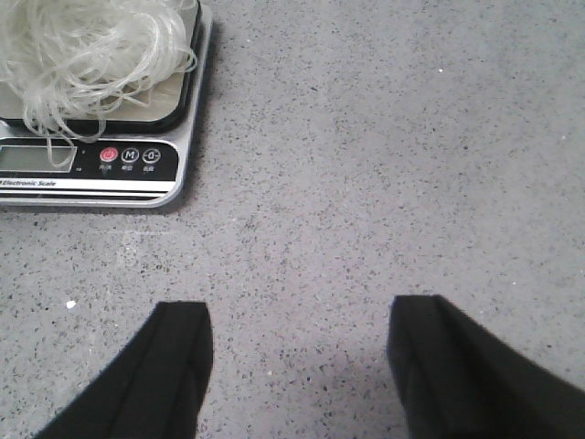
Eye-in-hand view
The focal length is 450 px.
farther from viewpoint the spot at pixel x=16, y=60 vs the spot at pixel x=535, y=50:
spot at pixel x=535, y=50
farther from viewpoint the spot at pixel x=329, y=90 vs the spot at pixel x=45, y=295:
spot at pixel x=329, y=90
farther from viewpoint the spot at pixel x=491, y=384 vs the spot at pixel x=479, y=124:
spot at pixel x=479, y=124
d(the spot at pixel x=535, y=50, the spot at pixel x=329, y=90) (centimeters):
18.5
